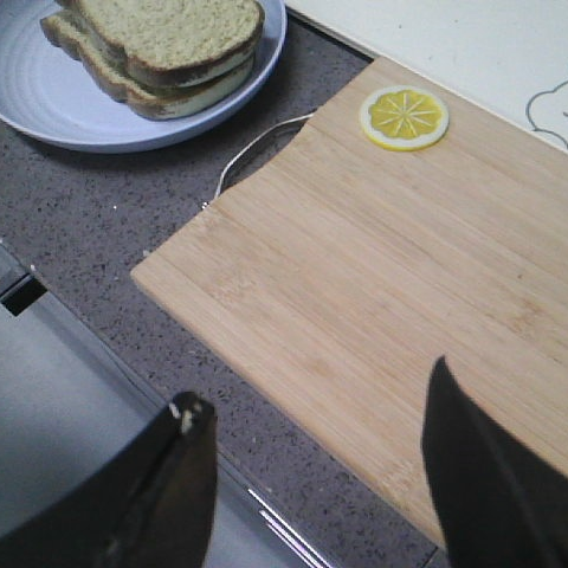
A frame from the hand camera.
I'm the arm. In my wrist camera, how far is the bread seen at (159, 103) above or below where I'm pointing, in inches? up: 1.5
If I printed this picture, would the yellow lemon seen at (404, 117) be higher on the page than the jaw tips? yes
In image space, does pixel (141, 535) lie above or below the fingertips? below
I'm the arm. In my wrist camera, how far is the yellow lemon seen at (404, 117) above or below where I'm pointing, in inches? up: 1.2
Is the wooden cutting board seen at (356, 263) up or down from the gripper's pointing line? down
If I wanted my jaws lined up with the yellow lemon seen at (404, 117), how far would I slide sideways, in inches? right: 2.4
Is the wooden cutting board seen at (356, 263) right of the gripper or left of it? right
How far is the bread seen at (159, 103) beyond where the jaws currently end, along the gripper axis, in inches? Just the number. 12.2
